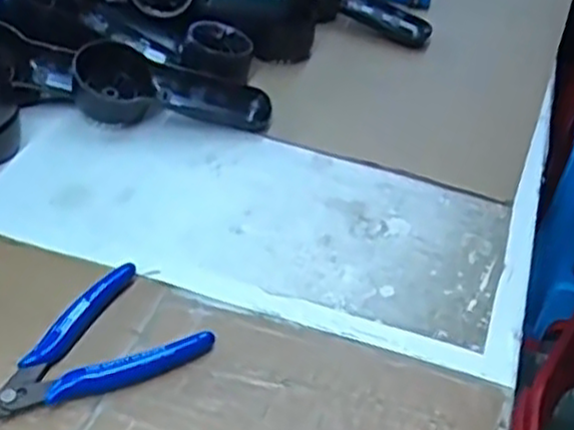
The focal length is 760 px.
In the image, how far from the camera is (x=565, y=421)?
1.330 m

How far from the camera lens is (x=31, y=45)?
585 mm

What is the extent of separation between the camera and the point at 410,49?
2.384ft

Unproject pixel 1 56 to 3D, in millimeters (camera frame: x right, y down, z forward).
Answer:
(-225, -125, 590)

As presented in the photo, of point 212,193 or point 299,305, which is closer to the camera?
point 299,305

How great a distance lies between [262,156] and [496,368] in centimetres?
23.3

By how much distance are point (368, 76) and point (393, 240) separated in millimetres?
305

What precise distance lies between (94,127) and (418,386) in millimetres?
312

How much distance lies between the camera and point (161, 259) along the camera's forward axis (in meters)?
0.482

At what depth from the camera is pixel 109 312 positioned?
0.436m

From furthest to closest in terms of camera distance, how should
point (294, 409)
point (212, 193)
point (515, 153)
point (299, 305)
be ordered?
point (515, 153)
point (212, 193)
point (299, 305)
point (294, 409)

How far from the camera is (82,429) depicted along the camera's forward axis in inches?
14.90

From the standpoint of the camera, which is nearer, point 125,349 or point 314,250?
point 125,349

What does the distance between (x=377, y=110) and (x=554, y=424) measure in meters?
0.815

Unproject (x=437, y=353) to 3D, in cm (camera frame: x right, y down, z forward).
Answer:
(8.5, 7.8, 43.5)

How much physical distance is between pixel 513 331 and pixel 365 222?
12.1cm

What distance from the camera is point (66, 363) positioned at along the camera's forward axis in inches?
16.11

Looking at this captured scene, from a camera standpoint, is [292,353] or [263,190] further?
[263,190]

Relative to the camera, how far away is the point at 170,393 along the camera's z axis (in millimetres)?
398

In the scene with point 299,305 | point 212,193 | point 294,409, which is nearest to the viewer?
point 294,409

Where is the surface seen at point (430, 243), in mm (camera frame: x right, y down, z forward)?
(95, 19, 510)

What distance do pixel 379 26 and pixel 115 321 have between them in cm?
41.9

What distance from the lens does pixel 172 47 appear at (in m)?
0.624
